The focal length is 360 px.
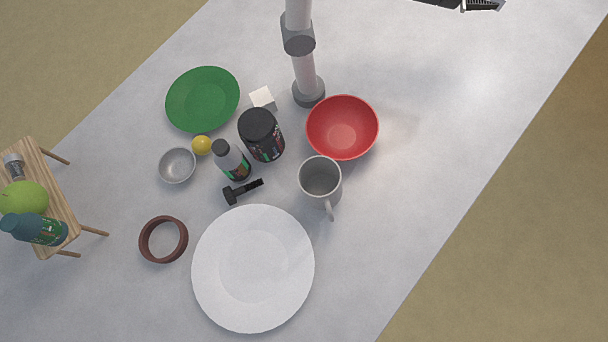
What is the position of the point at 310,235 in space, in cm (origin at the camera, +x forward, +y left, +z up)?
(69.6, -1.3, -12.3)

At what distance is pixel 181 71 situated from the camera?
2.844ft

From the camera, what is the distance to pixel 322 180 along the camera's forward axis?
2.386 ft

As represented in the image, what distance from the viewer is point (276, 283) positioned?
26.36 inches

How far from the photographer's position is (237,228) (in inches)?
27.94

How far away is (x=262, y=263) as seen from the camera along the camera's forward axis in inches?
26.96

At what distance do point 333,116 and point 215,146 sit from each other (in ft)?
0.858

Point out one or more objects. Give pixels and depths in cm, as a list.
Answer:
- bolt [240, 190]: 71.6 cm
- bottle [231, 161]: 65.7 cm
- plate [202, 99]: 82.7 cm

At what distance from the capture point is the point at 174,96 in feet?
2.712

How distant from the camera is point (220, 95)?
2.707ft

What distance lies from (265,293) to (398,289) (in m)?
0.240

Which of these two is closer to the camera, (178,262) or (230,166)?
(230,166)

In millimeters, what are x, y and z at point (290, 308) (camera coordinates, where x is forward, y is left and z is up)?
(642, 23, -243)

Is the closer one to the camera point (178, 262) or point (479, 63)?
point (178, 262)

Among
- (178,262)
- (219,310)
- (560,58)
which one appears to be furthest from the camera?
(560,58)

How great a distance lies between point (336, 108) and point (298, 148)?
114 millimetres

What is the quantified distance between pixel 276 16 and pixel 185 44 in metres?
0.233

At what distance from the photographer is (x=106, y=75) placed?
2.103 m
